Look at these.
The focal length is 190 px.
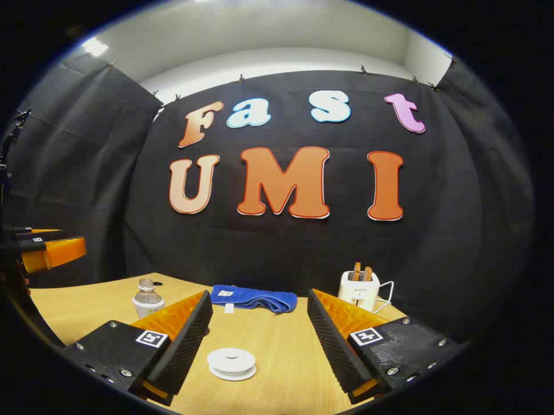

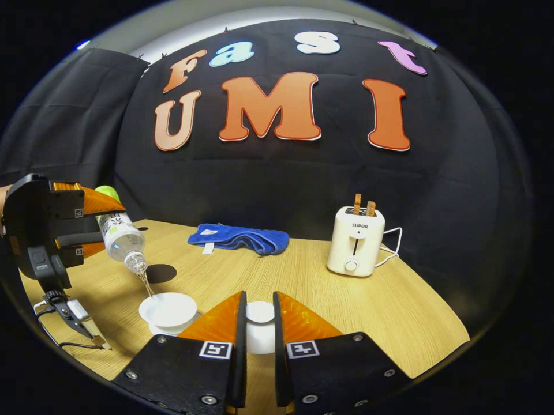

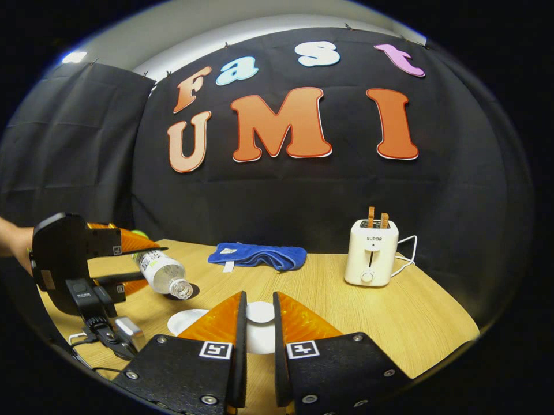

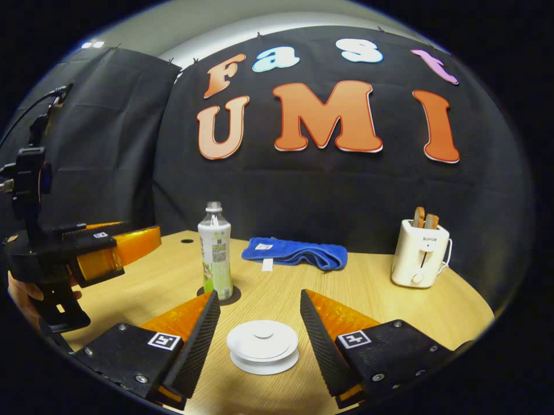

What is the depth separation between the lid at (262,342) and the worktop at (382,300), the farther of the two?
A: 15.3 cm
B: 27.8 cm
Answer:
A
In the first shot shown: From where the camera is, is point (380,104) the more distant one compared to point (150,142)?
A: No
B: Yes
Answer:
A
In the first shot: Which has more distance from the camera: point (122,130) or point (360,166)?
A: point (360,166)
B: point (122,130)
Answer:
B
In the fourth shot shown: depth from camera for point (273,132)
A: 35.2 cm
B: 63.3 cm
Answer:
B
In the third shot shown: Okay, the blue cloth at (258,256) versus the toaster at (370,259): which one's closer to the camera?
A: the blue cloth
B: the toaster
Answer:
B
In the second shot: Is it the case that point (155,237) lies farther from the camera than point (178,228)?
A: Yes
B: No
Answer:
B
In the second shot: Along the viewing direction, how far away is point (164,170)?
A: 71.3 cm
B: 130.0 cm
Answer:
A
